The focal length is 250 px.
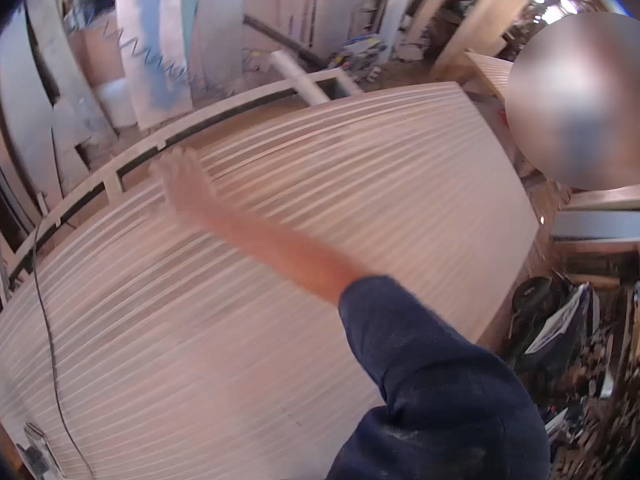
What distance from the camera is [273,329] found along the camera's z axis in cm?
40.6

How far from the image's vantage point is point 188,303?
368 mm

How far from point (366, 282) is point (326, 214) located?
0.219 meters

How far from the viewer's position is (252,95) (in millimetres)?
549

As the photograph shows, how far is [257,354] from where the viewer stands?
15.39 inches

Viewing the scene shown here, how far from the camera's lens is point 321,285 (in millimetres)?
441

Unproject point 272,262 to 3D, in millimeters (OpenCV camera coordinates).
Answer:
(-83, 39, 426)

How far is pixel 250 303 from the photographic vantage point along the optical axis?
0.403 metres

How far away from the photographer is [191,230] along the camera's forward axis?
0.364 meters

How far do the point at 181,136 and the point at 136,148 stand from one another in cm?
11.7

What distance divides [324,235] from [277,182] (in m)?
0.134

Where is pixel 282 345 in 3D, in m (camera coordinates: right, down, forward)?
(-0.066, 0.187, 0.406)

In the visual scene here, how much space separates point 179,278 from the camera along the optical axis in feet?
1.199

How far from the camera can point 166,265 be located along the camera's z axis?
0.355 m

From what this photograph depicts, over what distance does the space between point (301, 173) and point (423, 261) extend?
0.322 meters

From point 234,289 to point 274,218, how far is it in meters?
0.146

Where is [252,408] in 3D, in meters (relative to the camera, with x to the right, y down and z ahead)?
(-0.123, 0.309, 0.361)
